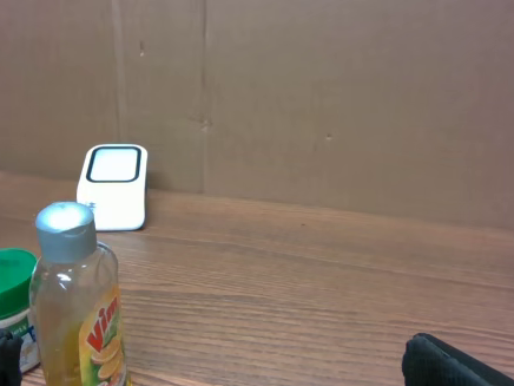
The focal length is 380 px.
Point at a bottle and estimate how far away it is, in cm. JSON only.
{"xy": [74, 295], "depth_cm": 21.5}
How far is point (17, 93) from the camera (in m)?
0.663
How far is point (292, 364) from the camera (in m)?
0.326
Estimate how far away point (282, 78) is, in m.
0.556
